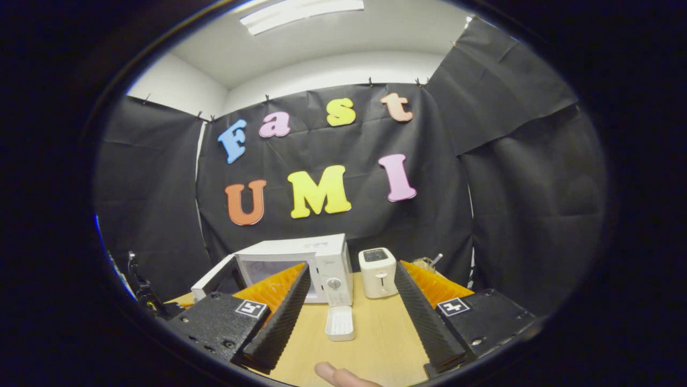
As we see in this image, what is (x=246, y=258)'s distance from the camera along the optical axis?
1.746 feet

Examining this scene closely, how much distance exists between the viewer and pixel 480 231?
763mm

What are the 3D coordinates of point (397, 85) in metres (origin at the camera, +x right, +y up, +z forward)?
(0.409, 0.994, 1.046)

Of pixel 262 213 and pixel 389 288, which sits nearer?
pixel 389 288

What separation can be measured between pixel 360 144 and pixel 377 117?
0.263 metres

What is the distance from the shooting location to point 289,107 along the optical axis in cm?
105.3

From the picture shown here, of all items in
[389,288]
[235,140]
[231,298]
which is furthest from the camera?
[235,140]

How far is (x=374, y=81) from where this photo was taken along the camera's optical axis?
1.068 metres

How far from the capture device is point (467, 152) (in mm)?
798

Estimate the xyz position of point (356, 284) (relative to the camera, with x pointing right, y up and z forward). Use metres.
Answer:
(0.046, -0.430, 0.664)

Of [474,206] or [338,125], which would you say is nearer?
[474,206]

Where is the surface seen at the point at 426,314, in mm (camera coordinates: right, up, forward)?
(44, -73, 65)

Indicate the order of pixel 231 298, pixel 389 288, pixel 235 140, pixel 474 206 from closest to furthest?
pixel 231 298, pixel 389 288, pixel 474 206, pixel 235 140

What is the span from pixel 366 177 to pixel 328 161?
0.824ft

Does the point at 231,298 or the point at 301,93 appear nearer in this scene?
the point at 231,298

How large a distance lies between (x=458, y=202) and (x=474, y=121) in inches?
21.80

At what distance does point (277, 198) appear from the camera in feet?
3.209

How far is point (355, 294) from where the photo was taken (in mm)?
569

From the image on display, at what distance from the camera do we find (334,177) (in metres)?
1.001

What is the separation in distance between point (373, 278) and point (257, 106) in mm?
1451

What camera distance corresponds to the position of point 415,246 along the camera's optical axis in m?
0.905

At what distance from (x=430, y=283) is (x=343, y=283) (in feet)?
1.475

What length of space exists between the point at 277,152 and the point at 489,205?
1.305 metres
